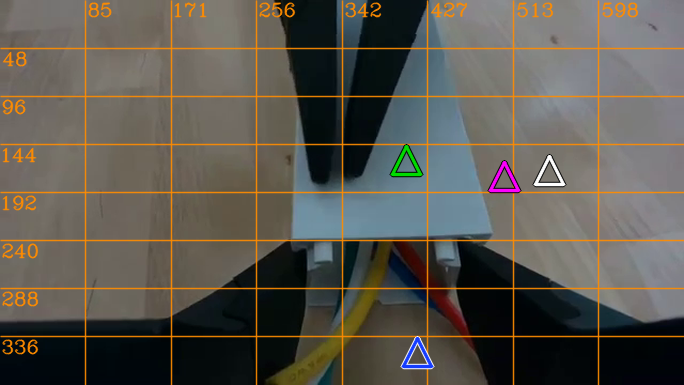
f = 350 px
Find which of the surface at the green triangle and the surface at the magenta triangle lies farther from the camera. The surface at the magenta triangle.
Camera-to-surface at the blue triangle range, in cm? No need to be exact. About 12 centimeters.
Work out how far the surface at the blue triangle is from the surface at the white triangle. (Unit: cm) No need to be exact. About 10 centimeters.
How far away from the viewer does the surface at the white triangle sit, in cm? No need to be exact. About 16 centimeters.
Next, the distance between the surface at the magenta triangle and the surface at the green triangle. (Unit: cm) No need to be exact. About 8 centimeters.
